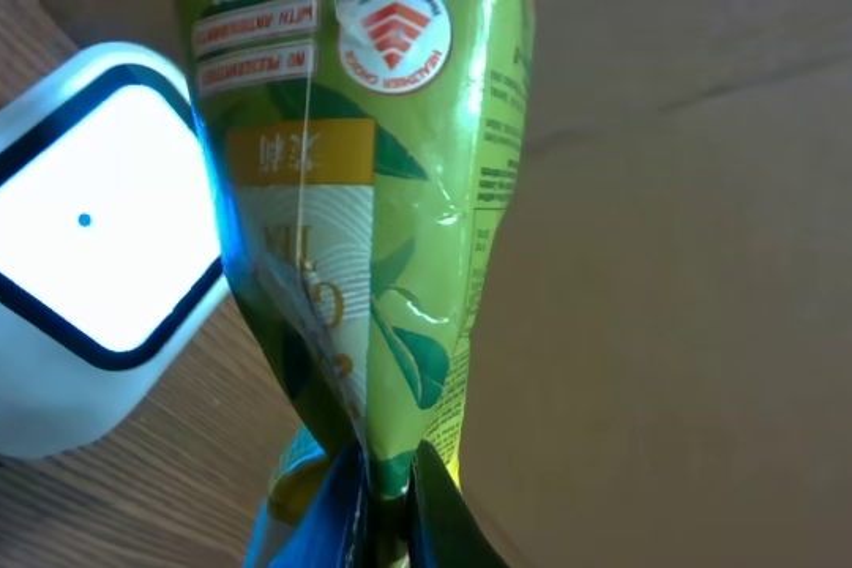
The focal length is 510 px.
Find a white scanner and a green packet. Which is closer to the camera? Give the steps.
White scanner: at (62, 300), depth ≈ 15.3 cm
Green packet: at (363, 237), depth ≈ 7.7 cm
Comparison: 7.7 < 15.3
Closer to the camera: green packet
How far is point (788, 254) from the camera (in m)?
0.252
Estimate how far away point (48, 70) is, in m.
0.229
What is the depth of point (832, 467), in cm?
36.3
